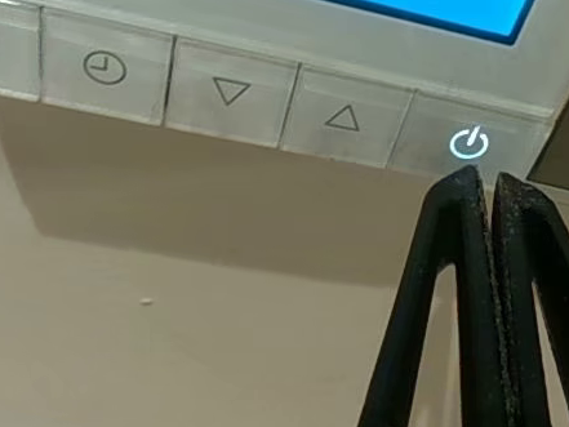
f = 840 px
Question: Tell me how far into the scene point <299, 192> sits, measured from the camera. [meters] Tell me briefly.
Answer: Roughly 0.150 meters from the viewpoint.

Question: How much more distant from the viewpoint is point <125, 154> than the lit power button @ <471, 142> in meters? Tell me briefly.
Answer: Looks like 0.028 meters.

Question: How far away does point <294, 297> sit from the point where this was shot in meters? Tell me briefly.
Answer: About 0.170 meters.

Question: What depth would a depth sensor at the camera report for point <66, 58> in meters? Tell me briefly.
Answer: About 0.115 meters.

